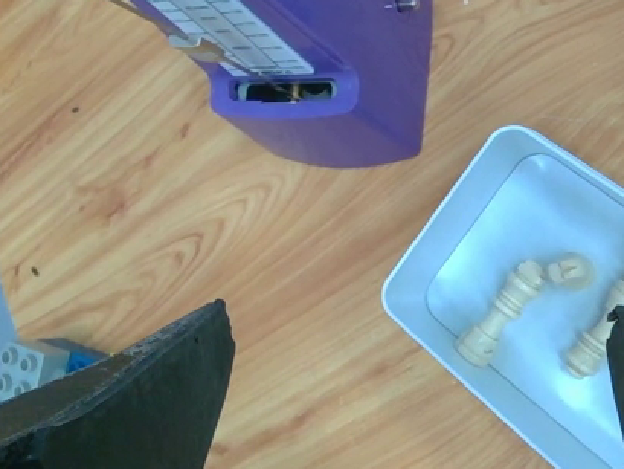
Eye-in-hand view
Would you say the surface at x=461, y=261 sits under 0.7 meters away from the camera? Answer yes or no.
Yes.

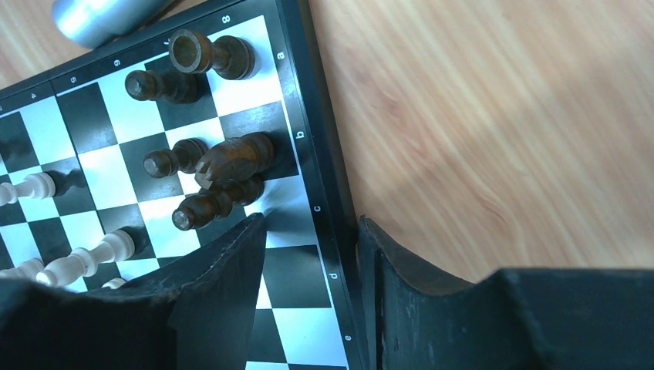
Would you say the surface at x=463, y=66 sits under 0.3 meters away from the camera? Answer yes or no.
Yes.

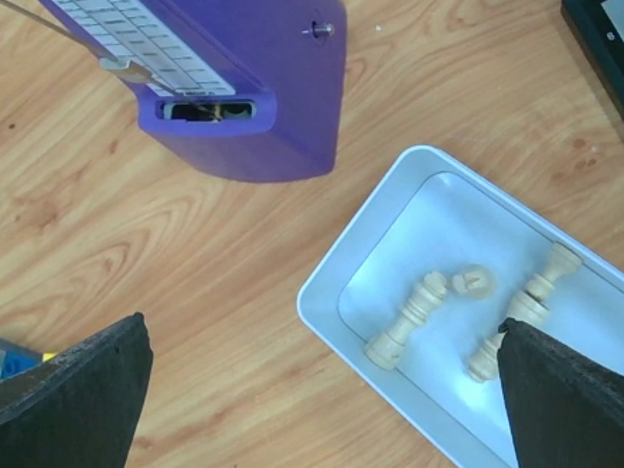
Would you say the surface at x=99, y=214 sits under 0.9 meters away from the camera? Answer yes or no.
Yes.

